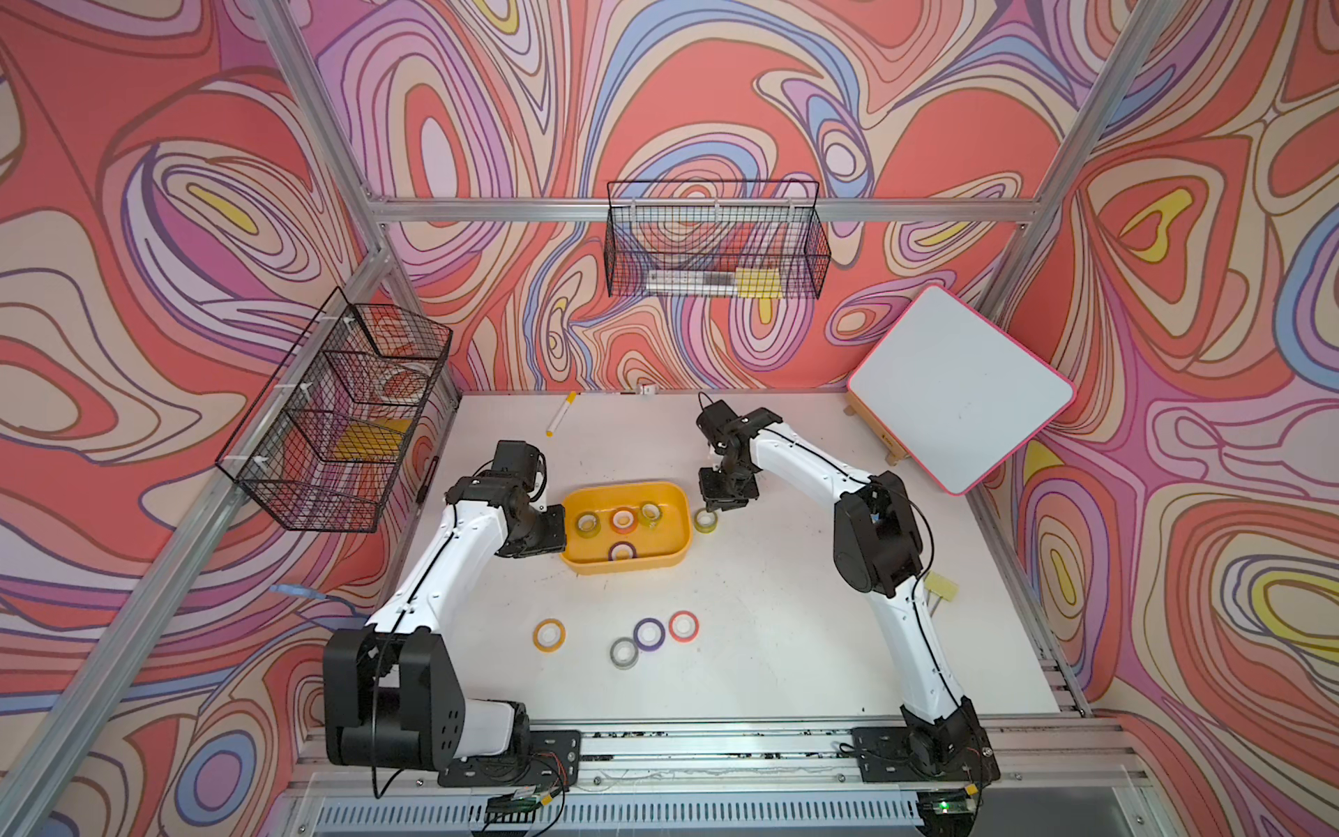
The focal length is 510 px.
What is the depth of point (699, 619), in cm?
88.4
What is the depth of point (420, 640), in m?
0.424
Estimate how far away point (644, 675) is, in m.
0.843
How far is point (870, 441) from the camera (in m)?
1.131
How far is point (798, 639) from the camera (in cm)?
86.4
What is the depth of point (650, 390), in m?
1.211
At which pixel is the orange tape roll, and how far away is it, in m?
(549, 635), 0.868 m
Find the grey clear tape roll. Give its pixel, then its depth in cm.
(623, 652), 84.5 cm
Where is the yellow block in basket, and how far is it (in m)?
(364, 441), 0.730 m
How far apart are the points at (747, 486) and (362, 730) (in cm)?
62.2
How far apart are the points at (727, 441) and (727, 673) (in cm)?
38.6
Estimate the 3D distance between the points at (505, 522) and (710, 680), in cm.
45.2
